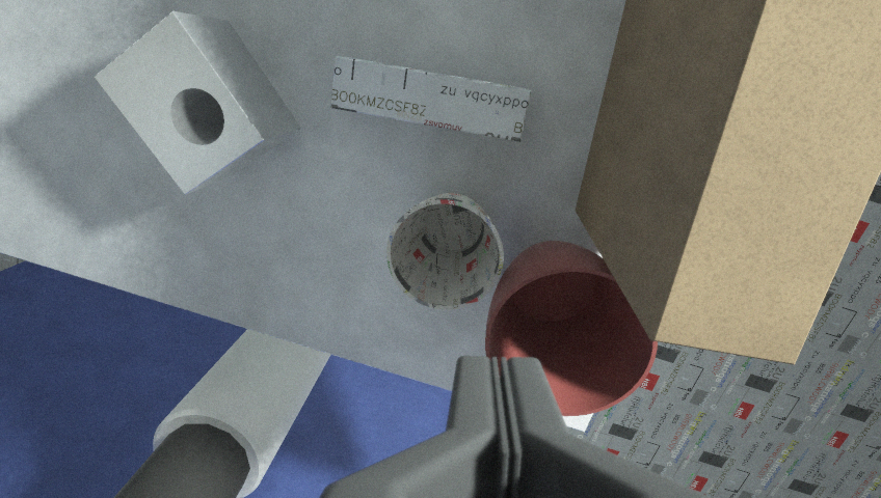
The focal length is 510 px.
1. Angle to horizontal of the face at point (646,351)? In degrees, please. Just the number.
87
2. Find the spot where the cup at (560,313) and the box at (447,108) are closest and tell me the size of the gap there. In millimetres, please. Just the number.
62
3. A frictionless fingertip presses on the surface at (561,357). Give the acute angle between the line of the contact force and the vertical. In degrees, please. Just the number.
79
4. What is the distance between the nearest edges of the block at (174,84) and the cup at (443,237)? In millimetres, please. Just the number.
82
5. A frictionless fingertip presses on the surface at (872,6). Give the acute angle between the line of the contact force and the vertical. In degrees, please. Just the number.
0
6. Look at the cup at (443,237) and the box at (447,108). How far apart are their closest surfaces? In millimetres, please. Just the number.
36
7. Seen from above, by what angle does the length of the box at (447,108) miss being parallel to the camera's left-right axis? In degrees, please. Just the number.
9
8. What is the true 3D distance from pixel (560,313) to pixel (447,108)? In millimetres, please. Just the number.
157
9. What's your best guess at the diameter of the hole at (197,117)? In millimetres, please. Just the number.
29
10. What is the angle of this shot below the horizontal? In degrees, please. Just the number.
70
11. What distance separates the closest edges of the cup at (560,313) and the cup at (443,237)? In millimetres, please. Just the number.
3
